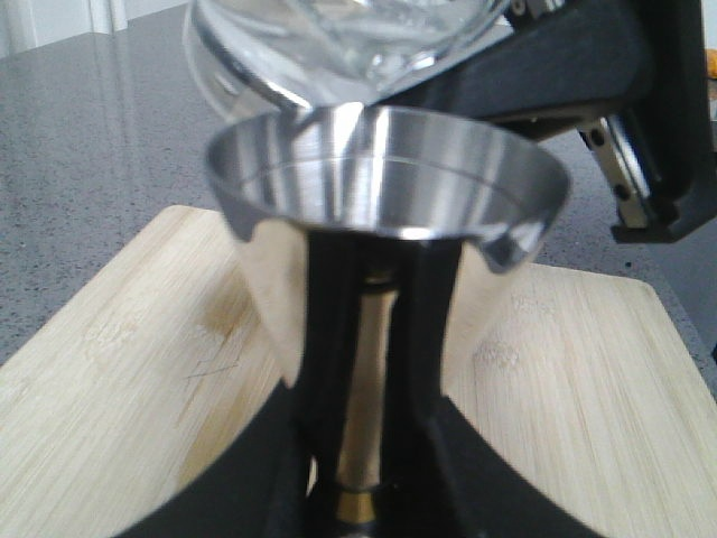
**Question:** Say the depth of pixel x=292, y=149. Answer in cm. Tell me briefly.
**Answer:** Roughly 9 centimeters.

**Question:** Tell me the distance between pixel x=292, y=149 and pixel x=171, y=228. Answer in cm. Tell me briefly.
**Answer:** ~24 centimeters

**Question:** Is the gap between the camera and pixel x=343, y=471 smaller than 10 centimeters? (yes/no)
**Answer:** Yes

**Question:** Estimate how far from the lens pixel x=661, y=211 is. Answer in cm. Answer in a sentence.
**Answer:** The depth is 13 centimeters.

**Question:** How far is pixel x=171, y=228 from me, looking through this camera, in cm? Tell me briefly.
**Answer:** Close to 30 centimeters.

